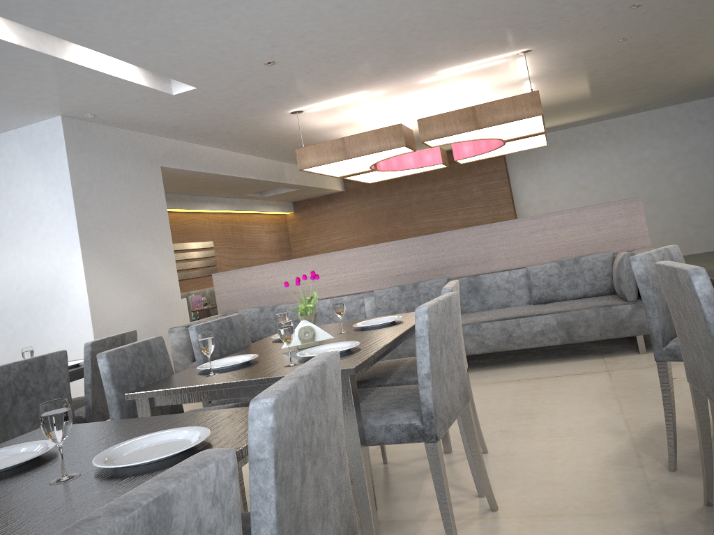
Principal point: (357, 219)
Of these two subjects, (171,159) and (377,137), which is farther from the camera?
(171,159)

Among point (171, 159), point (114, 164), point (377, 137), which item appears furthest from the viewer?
point (171, 159)

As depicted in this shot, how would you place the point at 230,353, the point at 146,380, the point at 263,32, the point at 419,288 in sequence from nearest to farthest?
the point at 146,380 → the point at 230,353 → the point at 263,32 → the point at 419,288

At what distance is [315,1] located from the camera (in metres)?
3.75

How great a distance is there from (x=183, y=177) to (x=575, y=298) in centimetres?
458

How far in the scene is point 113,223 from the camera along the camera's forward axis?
5.44 metres

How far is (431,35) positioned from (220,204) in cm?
551

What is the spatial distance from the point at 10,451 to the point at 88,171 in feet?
14.1

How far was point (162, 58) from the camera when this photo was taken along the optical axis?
4222 millimetres

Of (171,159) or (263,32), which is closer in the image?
(263,32)

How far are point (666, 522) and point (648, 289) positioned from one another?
766 millimetres

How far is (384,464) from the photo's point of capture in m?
2.74

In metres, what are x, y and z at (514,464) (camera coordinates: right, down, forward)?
(0.63, 0.99, 2.49)

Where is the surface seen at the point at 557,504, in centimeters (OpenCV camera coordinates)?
(67, 96, 207)

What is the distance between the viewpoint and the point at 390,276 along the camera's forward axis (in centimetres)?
527

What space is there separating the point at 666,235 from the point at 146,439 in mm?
10711

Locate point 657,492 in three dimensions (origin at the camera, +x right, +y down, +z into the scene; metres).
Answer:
(0.99, 0.90, 2.03)

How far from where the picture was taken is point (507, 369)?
4.19 metres

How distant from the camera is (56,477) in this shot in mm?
1121

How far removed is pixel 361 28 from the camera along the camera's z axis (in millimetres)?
4317

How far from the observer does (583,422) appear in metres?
2.84

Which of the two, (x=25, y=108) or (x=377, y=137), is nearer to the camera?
(x=25, y=108)

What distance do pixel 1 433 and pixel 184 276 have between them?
20.4ft
